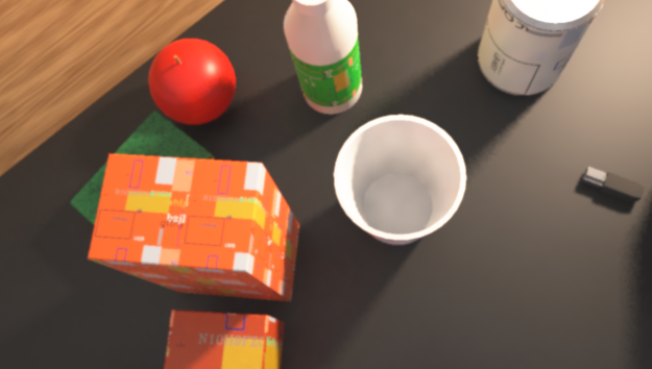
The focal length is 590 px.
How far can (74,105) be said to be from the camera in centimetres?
81.0

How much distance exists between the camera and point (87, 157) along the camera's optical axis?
1.750 ft

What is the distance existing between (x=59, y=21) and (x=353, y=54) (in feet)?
1.361

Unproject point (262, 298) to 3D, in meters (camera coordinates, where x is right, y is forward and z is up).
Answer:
(-0.051, 0.476, -0.092)

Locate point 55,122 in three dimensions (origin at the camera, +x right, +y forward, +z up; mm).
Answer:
(-366, 809, 84)

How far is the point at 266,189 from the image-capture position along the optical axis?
1.191 ft

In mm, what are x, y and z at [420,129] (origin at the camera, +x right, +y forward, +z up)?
(69, 428, 40)

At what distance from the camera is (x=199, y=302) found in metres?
0.484

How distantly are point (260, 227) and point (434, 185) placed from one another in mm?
175

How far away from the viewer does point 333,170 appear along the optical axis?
1.663 feet

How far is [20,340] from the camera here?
1.608ft

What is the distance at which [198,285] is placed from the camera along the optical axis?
0.421 meters

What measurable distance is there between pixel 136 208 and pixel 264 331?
4.88 inches

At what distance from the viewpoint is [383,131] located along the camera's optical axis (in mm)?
436

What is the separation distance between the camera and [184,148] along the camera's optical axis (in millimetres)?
493
